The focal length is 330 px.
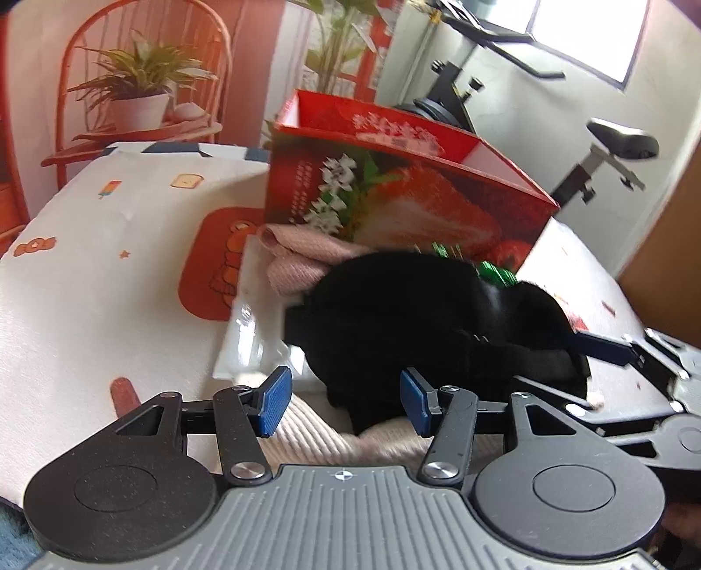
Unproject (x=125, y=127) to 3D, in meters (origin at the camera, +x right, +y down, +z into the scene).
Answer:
(-0.492, -0.379, 0.539)

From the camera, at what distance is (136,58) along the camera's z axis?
0.445m

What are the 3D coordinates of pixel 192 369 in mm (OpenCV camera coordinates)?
(-108, 52, 213)

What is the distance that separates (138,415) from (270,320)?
0.164m

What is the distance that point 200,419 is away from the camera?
88 mm

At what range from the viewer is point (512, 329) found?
0.183 metres

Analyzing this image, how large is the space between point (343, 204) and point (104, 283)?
0.235m

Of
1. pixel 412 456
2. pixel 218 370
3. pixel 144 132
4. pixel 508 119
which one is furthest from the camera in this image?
pixel 508 119

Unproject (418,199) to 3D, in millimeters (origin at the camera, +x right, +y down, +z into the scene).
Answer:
(69, -90, 289)

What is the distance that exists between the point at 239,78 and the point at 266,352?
734mm

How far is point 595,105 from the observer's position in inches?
29.98

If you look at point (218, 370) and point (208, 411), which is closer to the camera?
point (208, 411)

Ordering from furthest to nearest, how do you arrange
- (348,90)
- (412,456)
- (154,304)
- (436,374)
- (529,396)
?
(348,90) → (154,304) → (436,374) → (412,456) → (529,396)

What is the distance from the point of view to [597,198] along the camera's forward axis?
0.898 m

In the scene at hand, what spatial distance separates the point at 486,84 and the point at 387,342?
140.9 centimetres

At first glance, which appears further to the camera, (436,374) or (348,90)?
(348,90)

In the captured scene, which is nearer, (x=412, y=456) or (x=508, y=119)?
(x=412, y=456)

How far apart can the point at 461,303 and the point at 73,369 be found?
27.3cm

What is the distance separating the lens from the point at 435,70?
3.156 ft

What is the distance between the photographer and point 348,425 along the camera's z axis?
21.1cm

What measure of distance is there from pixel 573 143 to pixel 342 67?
86.1cm

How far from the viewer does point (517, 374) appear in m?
0.167

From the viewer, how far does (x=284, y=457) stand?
14.1cm
